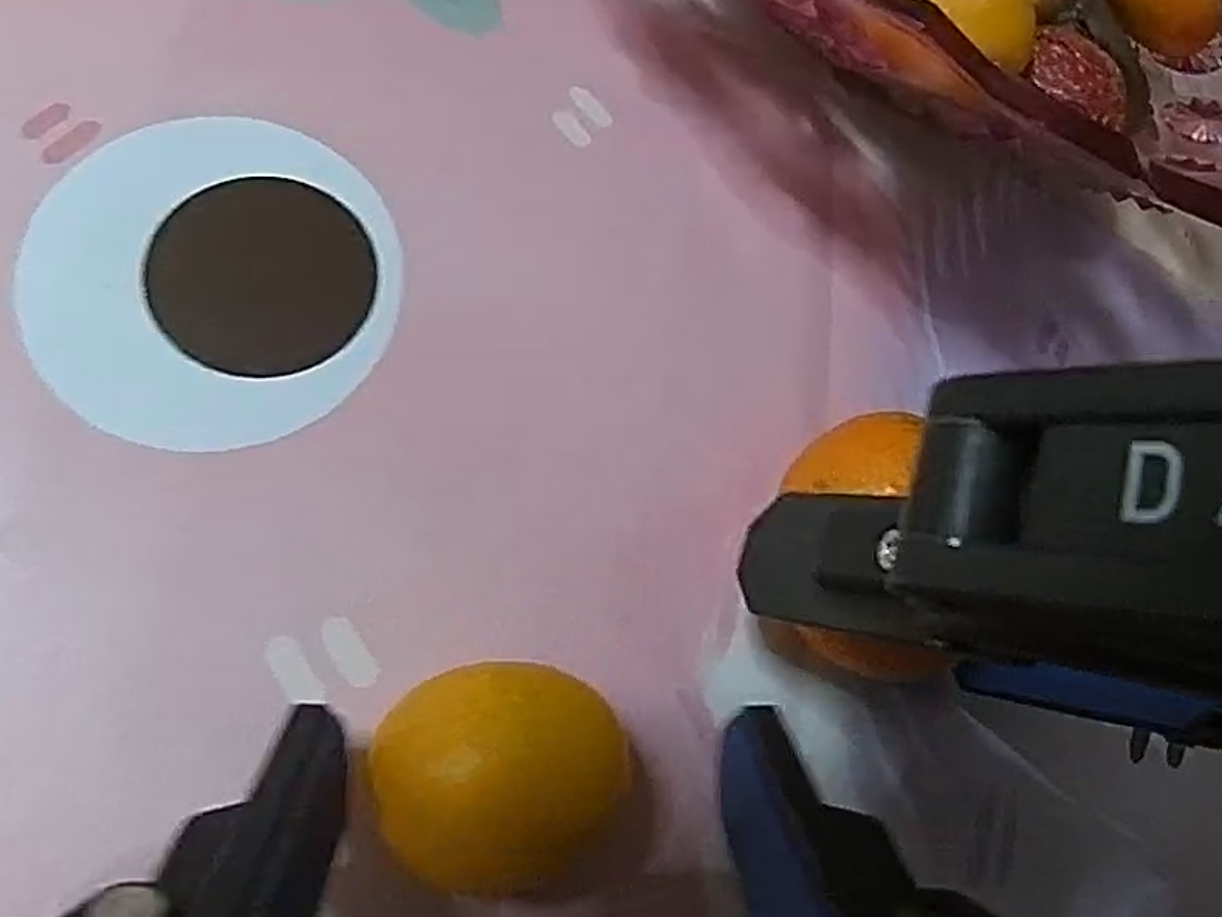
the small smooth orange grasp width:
3.4 cm
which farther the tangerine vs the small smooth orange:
The tangerine
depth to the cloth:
12.6 cm
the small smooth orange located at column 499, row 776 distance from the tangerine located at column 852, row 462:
7.4 cm
